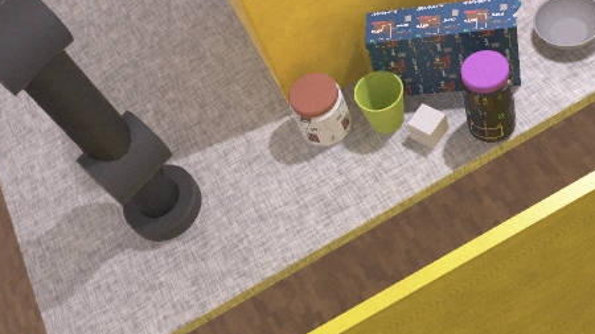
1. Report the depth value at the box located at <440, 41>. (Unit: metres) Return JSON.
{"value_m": 1.30}
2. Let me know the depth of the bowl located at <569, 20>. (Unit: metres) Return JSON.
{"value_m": 1.42}
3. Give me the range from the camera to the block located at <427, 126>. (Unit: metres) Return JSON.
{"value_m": 1.34}
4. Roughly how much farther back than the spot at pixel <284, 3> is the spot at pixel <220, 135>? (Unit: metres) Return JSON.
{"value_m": 0.23}
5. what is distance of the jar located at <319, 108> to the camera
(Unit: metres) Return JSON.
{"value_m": 1.34}
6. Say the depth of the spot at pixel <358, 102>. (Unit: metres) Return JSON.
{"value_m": 1.35}
